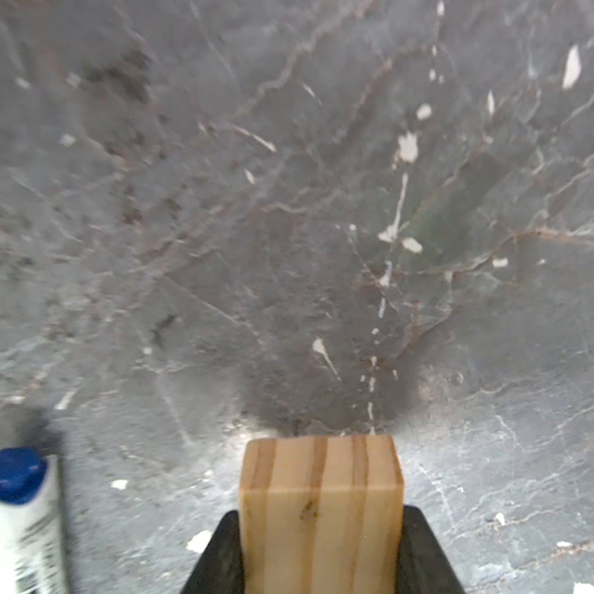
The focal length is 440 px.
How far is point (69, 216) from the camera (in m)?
0.10
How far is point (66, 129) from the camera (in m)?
0.10
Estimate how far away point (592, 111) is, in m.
0.10
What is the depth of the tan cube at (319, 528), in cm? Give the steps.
Physical span ~ 3.0 cm
Opposite edges: (240, 531), (401, 525)
Apparent span = sqrt((401 - 240)**2 + (531 - 525)**2) = 161 px
Depth = focal length * physical span / apparent span = 440 * 3.0 / 161 = 8.2 cm
